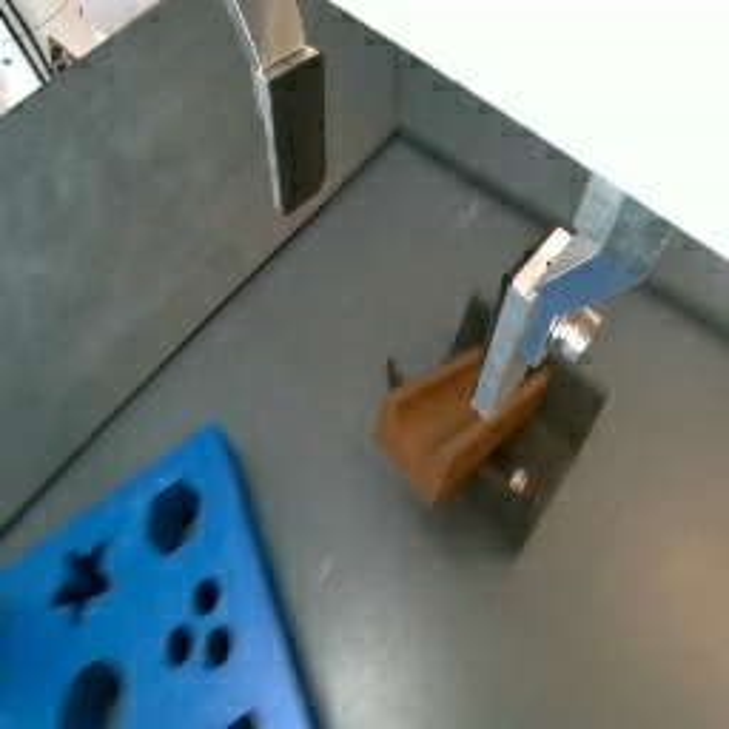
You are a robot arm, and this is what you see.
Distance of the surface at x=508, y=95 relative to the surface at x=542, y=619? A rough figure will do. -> about 29 centimeters
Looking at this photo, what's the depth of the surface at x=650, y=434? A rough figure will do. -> about 34 centimeters
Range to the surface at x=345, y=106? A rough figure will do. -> about 50 centimeters
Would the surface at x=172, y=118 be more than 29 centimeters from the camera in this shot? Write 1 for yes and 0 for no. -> 1
